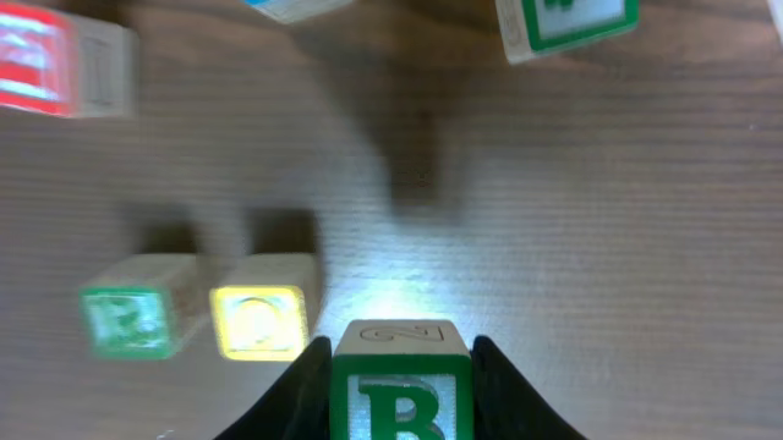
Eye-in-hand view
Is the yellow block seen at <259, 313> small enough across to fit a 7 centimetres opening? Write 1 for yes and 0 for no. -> 1
